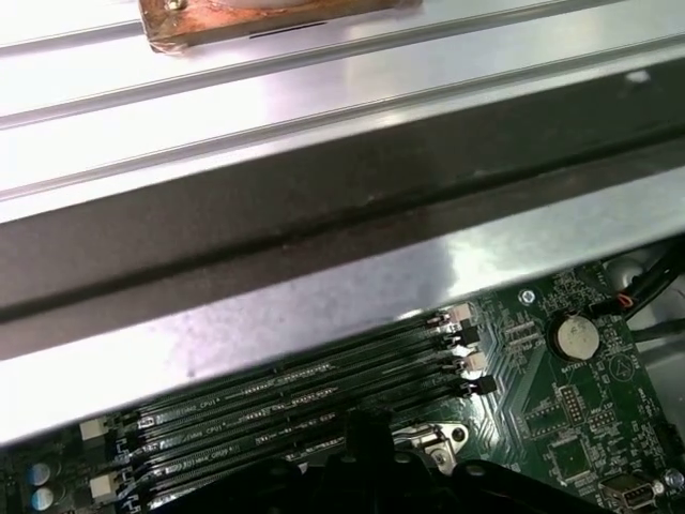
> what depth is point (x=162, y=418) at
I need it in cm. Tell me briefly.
Estimated at 17.3cm.
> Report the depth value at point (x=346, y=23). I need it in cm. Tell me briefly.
I'd say 23.9cm.
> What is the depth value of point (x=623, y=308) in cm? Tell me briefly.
About 18.4cm from the camera.
